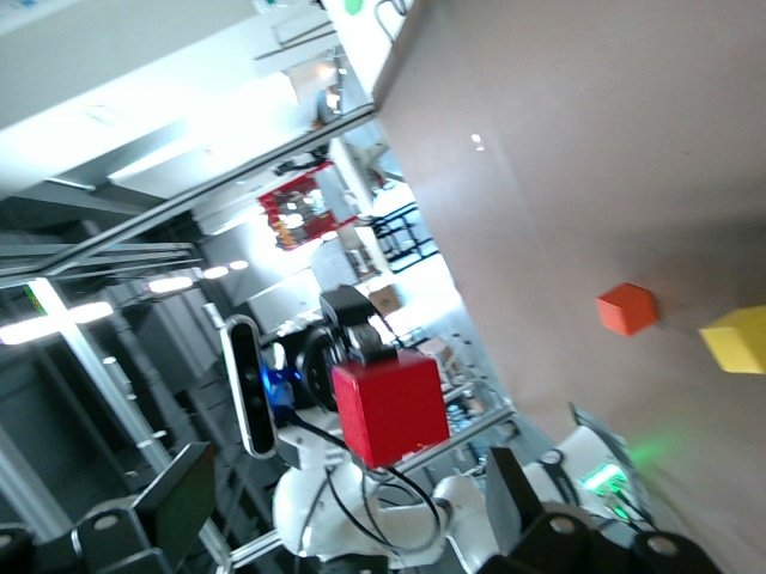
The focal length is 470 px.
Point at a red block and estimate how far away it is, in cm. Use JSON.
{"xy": [389, 400], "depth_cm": 21.8}
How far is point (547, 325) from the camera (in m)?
1.029
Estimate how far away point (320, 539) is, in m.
0.645
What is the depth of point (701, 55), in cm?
39.3
